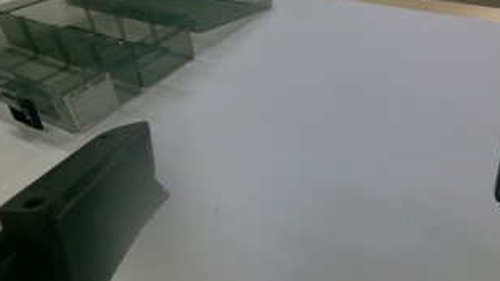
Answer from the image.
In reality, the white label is 3.3 centimetres wide.
